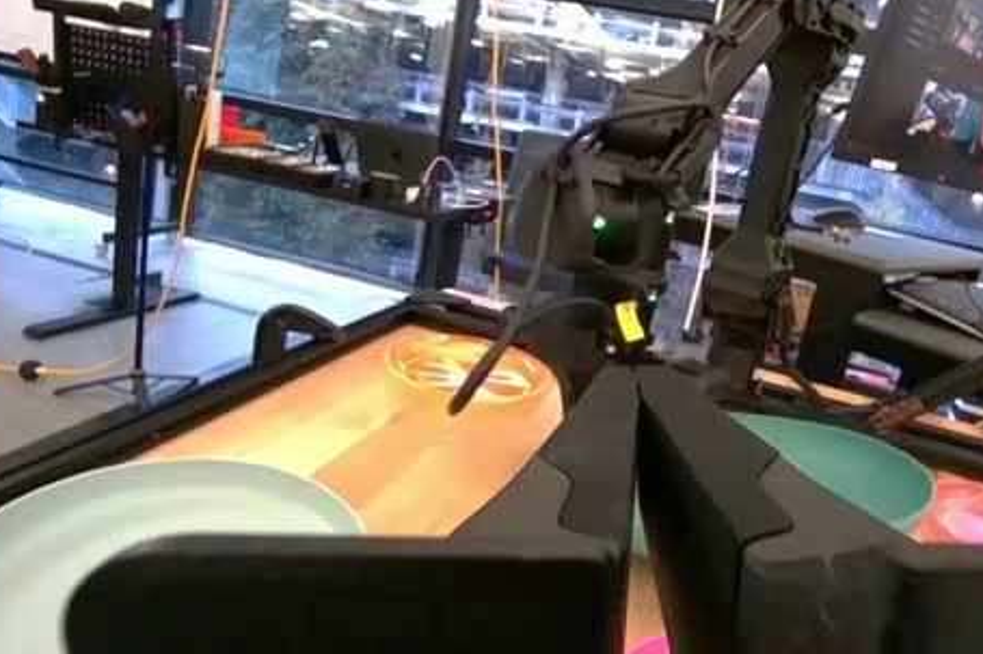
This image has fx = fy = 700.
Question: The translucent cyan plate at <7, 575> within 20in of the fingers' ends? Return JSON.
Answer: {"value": true}

